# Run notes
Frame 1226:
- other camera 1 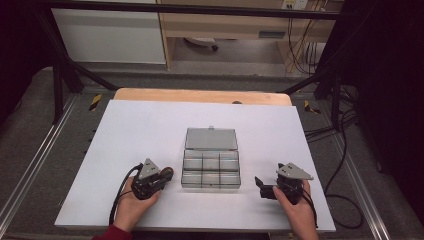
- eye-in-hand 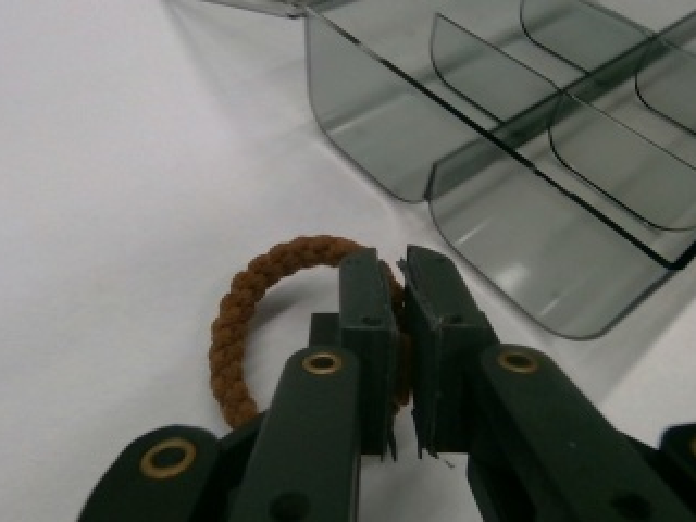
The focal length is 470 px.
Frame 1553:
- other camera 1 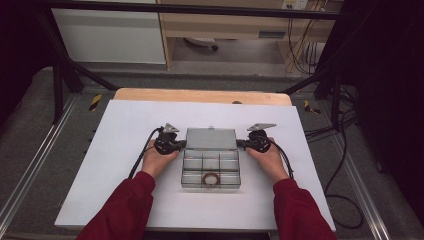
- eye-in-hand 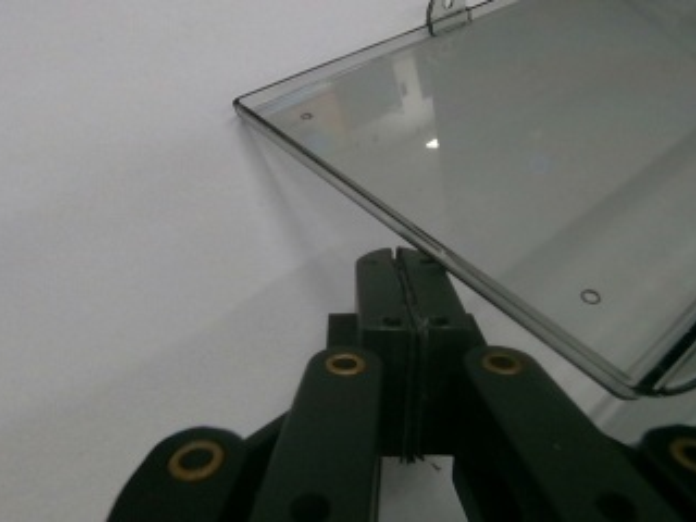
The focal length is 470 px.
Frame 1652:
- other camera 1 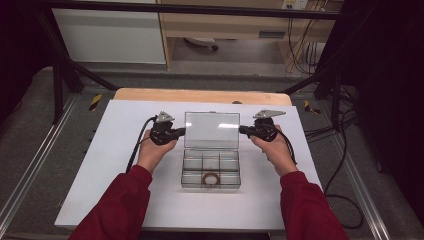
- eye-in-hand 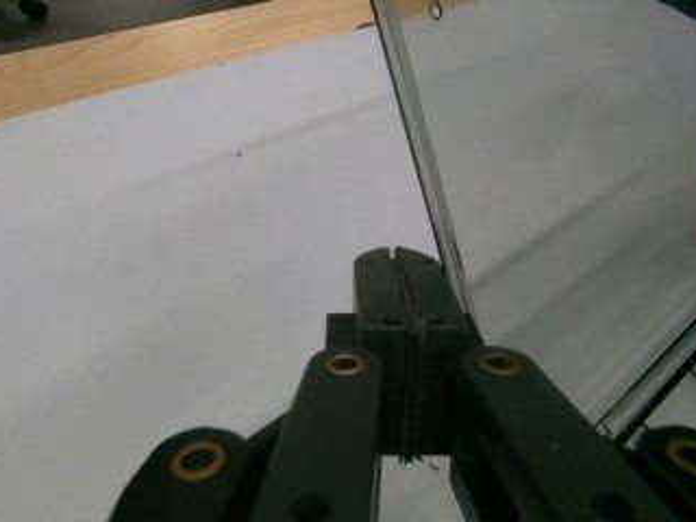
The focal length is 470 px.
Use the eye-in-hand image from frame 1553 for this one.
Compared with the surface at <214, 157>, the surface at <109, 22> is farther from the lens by 0.9 inches.
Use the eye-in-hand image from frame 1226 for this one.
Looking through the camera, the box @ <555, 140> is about 6.9 inches away.
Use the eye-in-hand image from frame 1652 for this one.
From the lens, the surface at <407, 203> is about 9.0 inches away.
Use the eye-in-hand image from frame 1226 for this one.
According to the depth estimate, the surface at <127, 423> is 4.3 inches from the camera.
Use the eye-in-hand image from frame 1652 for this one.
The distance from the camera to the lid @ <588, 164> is 10.5 inches.
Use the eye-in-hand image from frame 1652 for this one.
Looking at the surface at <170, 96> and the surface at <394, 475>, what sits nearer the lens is the surface at <394, 475>.
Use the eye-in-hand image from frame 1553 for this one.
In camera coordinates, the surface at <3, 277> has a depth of 4.2 inches.
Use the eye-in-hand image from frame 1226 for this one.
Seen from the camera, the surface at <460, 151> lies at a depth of 4.9 inches.
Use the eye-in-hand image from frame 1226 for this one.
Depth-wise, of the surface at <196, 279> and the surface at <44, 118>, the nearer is the surface at <196, 279>.
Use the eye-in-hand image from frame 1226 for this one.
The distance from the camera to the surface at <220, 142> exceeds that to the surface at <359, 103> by 0.9 inches.
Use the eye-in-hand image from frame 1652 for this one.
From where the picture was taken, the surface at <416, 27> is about 13.4 inches away.
